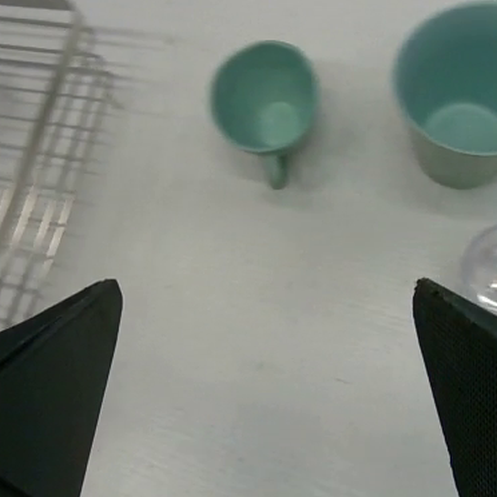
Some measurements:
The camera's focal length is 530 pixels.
**Tell me how much farther the gripper must advance to line up with the tall mint-green cup near 488,74.
1: 13 cm 2: 23 cm**
2

**Tell me how much farther the gripper must advance to line up with the mint mug near 265,84.
1: 29 cm 2: 51 cm 3: 16 cm**
1

**Say whether the tall mint-green cup near 488,74 is left of the gripper.
1: Yes 2: No**
2

